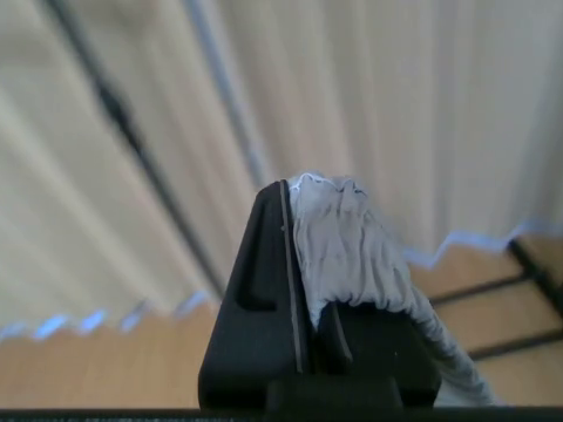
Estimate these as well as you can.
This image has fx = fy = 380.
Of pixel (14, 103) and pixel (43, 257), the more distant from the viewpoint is pixel (43, 257).
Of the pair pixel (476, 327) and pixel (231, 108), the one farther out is pixel (476, 327).
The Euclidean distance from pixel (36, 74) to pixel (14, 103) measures 0.072m.
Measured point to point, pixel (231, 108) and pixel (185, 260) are 0.544m apart.
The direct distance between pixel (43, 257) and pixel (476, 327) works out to 1.156m.
